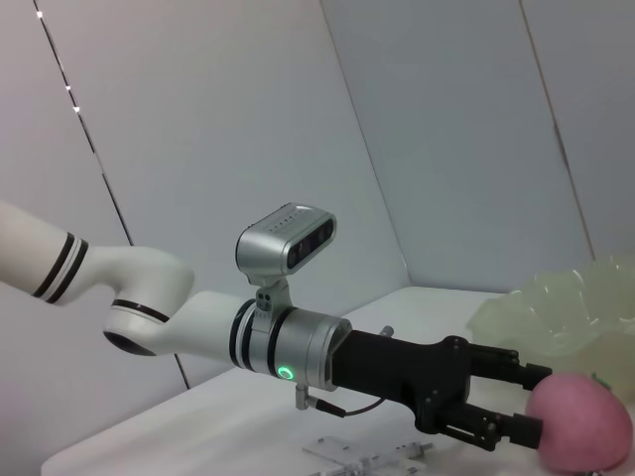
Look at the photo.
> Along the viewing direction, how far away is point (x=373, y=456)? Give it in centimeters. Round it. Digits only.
49
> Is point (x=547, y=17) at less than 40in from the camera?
yes
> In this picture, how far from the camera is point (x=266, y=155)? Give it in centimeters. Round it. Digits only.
91
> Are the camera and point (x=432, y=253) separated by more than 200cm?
no
